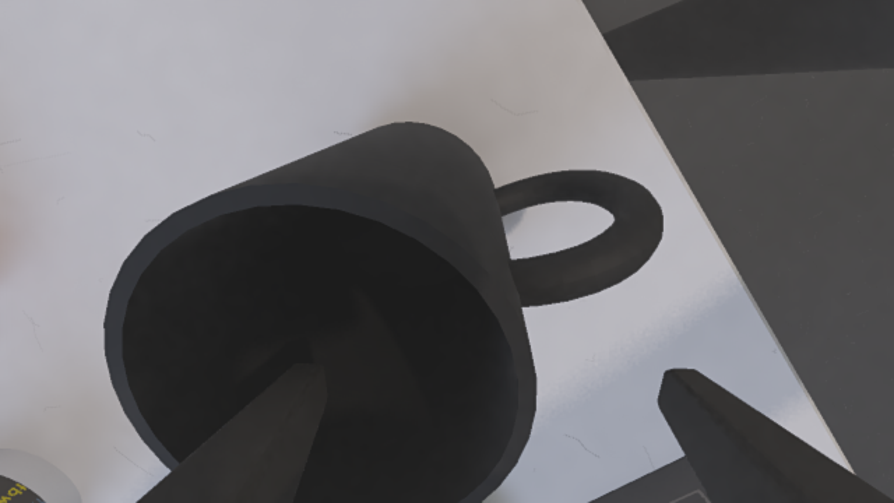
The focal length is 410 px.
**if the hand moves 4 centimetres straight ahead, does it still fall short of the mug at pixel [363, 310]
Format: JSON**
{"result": true}

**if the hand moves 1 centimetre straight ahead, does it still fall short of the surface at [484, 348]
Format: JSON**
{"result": true}

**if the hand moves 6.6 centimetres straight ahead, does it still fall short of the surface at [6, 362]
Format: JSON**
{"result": true}

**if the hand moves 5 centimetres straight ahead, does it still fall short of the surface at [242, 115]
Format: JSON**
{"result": true}

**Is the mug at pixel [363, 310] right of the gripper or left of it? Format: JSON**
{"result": "left"}

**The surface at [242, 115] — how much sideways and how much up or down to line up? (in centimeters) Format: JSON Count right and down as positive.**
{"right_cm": -9.1, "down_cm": -4.9}

